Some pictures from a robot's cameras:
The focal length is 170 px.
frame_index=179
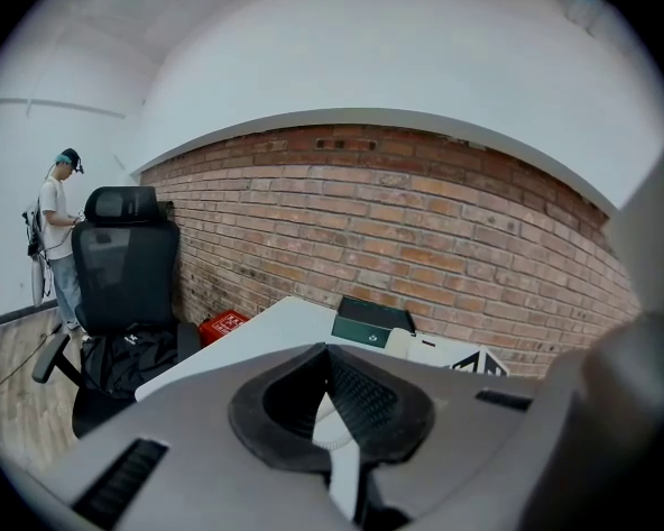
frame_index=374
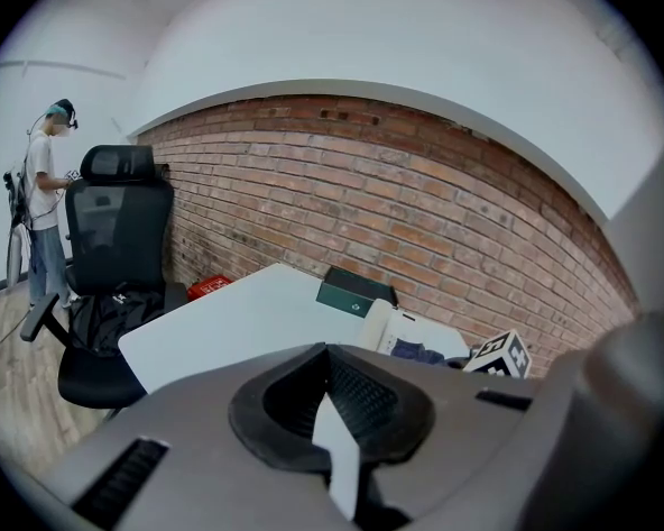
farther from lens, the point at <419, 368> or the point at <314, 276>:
the point at <314, 276>
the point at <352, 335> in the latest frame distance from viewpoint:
0.436 m
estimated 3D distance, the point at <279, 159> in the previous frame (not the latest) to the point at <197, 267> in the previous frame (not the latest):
0.848 m
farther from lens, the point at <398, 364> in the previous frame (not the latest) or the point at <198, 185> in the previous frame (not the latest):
the point at <198, 185> in the previous frame (not the latest)
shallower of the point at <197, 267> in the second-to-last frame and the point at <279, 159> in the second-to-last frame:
the point at <279, 159> in the second-to-last frame
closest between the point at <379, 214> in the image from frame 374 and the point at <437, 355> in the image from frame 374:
the point at <437, 355> in the image from frame 374
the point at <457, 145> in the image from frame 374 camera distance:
0.423 m
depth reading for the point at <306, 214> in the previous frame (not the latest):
0.635 m
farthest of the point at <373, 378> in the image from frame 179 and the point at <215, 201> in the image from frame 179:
the point at <215, 201> in the image from frame 179
